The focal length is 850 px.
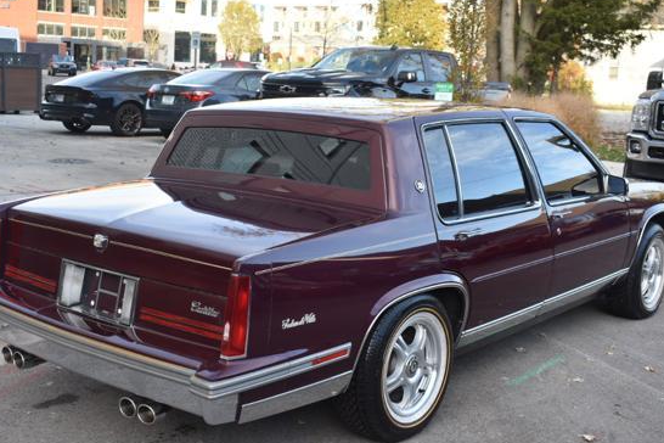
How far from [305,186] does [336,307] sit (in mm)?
927

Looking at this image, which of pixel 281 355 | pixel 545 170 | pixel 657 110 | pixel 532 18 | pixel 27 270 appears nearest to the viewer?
pixel 281 355

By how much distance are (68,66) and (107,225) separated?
59.9m

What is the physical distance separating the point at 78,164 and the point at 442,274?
32.0 ft

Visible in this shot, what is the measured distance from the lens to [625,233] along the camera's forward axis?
6.23 m

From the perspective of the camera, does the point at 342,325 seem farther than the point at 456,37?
No

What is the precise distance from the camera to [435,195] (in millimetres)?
4500

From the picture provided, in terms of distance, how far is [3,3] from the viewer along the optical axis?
251 ft

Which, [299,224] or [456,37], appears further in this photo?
[456,37]

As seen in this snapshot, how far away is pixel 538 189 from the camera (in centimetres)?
530

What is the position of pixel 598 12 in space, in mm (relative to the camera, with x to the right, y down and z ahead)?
(7553, -5902, 24070)

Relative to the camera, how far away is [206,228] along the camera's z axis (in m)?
3.87

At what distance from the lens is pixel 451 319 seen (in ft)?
15.3

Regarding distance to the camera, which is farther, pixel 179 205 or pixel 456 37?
pixel 456 37

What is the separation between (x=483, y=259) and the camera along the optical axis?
4.69m

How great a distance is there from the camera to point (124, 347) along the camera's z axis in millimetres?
3634

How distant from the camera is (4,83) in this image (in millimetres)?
21886

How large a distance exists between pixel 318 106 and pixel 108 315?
6.03 feet

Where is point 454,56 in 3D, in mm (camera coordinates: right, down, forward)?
(2411, -3252, 16745)

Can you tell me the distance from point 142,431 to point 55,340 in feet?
2.55

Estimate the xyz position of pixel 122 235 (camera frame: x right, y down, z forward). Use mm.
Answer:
(-949, 63, 3818)

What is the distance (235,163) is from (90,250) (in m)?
1.18

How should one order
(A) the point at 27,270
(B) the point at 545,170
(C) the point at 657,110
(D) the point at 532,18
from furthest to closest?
(D) the point at 532,18 > (C) the point at 657,110 > (B) the point at 545,170 > (A) the point at 27,270
